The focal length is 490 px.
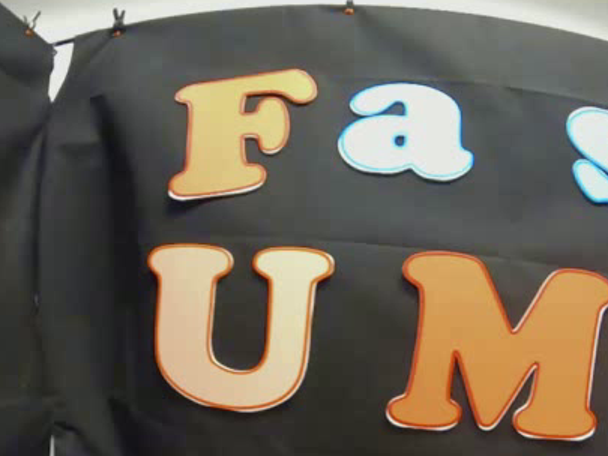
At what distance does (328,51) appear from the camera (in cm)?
95.2

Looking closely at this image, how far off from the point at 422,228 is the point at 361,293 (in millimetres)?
161

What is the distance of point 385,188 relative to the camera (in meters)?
0.822

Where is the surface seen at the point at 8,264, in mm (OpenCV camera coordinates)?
(-558, 47, 792)

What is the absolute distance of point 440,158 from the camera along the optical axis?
0.831 m

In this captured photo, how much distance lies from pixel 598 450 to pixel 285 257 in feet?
2.151

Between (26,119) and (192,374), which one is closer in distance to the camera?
(192,374)

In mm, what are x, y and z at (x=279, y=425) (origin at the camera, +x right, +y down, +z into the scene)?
(-37, 370, 731)

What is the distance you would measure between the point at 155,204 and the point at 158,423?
476 millimetres

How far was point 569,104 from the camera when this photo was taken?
832 millimetres

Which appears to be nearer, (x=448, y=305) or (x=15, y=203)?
(x=448, y=305)

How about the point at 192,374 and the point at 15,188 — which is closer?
the point at 192,374

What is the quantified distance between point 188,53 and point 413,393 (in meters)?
0.915

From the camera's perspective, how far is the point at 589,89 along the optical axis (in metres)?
0.841

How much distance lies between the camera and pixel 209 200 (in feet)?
2.832

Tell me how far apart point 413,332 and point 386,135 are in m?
0.401

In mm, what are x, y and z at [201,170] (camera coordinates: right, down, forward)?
(-186, -129, 887)

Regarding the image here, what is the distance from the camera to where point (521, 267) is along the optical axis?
73.0 cm

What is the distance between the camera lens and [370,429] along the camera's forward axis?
0.697m

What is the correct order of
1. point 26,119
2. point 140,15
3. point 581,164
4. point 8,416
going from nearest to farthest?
1. point 8,416
2. point 581,164
3. point 26,119
4. point 140,15

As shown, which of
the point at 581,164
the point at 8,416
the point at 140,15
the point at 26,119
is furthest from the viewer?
the point at 140,15

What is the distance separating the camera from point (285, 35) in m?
0.984

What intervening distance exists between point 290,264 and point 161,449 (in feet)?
1.546
